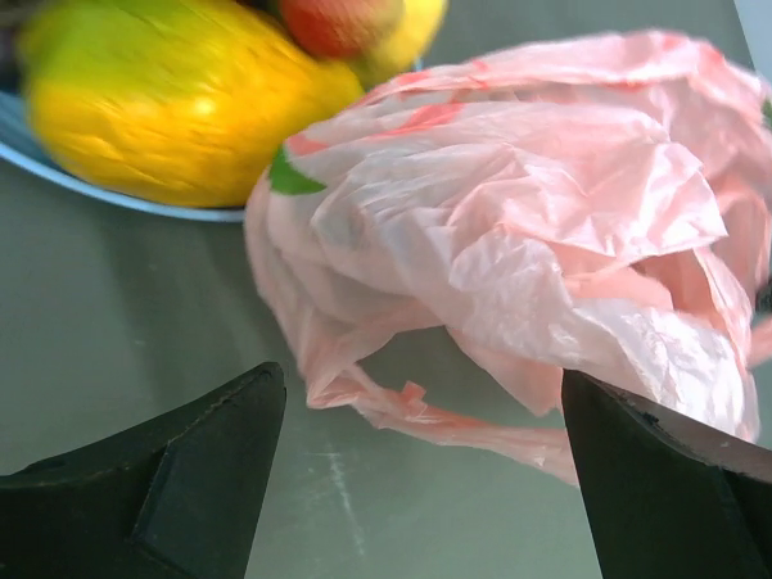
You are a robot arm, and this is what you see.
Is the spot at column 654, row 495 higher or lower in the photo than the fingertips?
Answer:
lower
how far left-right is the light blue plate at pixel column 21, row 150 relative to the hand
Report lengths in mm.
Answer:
left: 118 millimeters
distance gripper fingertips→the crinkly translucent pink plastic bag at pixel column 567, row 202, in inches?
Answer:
roughly 2.5 inches
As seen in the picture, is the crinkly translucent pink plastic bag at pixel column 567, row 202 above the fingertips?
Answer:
yes
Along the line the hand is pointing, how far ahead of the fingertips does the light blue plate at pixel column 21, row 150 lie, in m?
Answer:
roughly 0.047 meters
